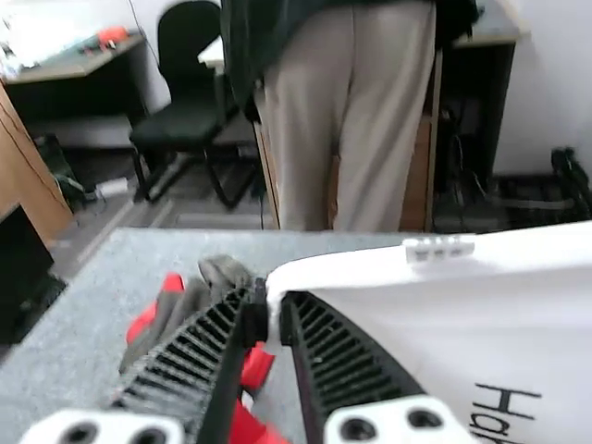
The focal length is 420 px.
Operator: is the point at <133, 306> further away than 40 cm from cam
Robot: yep
